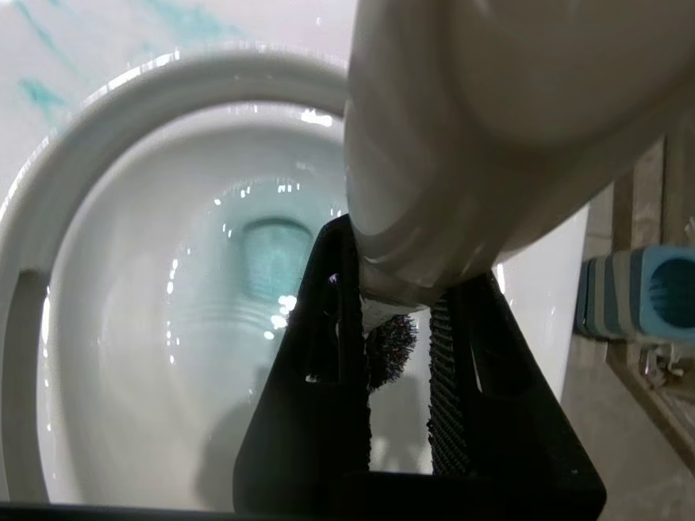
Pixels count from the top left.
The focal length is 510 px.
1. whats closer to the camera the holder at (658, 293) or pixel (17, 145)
Pixel (17, 145)
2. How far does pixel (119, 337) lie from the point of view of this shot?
Around 0.372m
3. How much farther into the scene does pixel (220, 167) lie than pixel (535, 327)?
Around 0.092m
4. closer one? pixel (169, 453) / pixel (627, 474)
Pixel (169, 453)
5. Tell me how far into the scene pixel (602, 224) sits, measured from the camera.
Around 0.732m
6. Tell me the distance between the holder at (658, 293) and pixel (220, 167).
Around 0.489m
